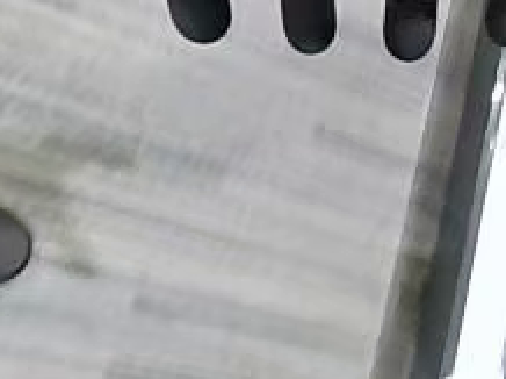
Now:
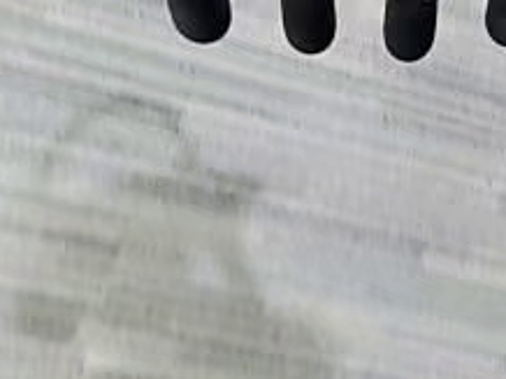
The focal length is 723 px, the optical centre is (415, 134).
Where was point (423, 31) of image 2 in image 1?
on the gripper
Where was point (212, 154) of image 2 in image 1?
out of view
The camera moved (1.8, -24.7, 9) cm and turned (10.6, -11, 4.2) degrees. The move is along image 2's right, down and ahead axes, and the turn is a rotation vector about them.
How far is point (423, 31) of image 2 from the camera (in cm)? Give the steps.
In image 1: it moves with the camera, so can't triangulate
Estimated depth ≈ 19.8 cm
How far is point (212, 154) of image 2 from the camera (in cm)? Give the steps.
In image 1: out of view, so can't triangulate
Estimated depth ≈ 60.6 cm
